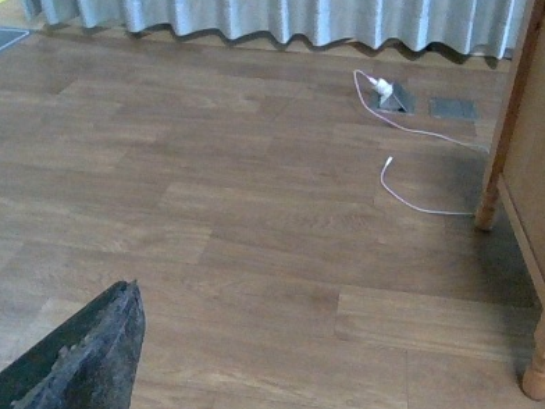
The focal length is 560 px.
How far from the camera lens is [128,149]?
4.116 feet

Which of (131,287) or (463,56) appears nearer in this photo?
(131,287)

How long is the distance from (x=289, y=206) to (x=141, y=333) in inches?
38.43

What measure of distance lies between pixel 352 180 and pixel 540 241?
1.599 ft

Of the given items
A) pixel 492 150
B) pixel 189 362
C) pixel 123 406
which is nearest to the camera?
pixel 123 406

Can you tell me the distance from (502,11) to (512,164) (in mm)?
976

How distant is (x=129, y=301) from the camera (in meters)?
0.10

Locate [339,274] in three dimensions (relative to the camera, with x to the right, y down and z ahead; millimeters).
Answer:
(113, 117, 921)

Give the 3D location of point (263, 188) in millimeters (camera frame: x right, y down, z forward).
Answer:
(-17, -33, 1132)

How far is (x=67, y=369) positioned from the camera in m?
0.08

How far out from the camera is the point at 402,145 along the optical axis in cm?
127.9

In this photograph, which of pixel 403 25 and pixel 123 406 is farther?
pixel 403 25

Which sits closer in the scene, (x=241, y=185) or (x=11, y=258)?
(x=11, y=258)

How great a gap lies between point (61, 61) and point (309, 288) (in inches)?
46.55

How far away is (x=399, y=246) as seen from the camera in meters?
0.98

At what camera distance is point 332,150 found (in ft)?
4.12

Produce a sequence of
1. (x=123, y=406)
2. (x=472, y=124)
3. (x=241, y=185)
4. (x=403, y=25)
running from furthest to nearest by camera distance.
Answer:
1. (x=403, y=25)
2. (x=472, y=124)
3. (x=241, y=185)
4. (x=123, y=406)

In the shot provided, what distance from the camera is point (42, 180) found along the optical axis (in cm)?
115.2

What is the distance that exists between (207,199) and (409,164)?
0.45 m

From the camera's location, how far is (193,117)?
138.8cm

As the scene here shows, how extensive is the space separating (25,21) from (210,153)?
3.804 ft

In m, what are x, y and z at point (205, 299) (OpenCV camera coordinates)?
(-0.104, 0.148, 0.876)

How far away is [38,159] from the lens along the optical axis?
1.22 metres
